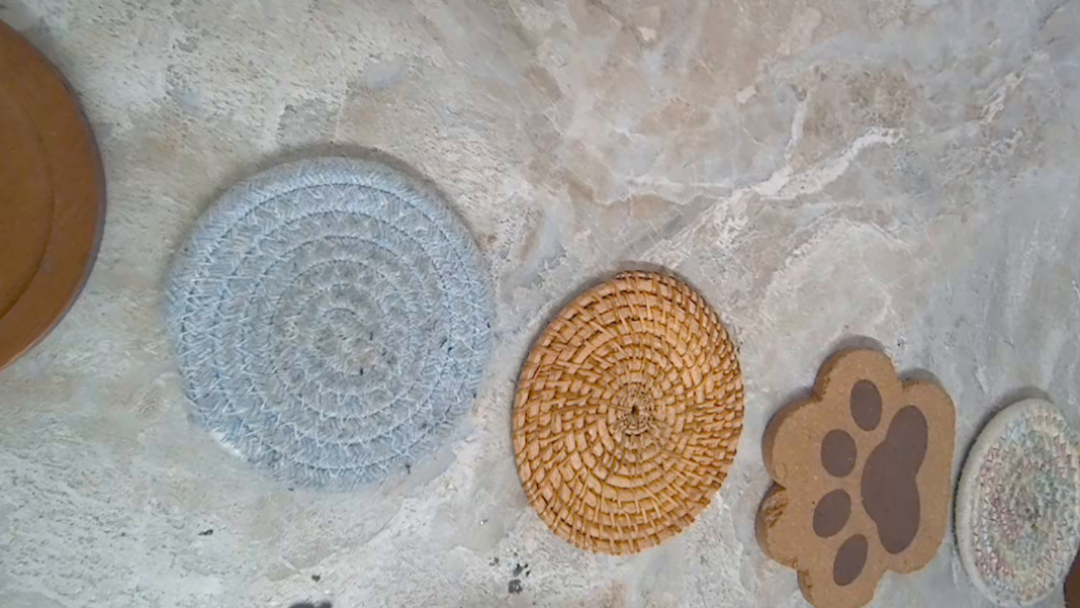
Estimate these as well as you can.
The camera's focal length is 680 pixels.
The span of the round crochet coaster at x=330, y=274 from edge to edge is 10.1 centimeters.
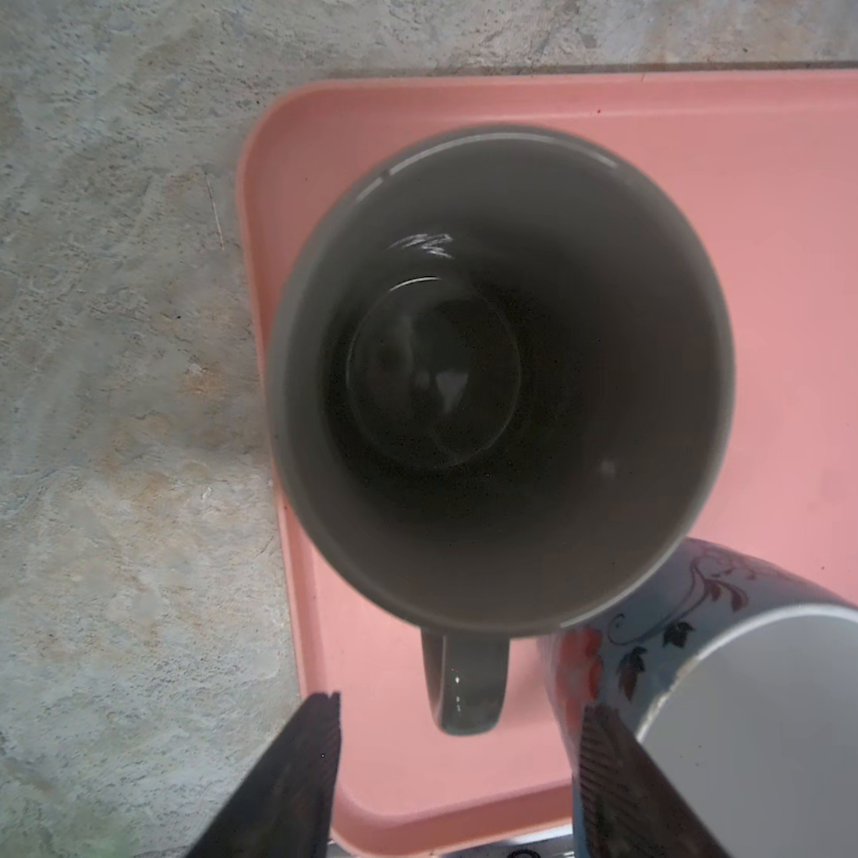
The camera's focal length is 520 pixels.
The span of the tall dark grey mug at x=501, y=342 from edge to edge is 8.1 centimeters.
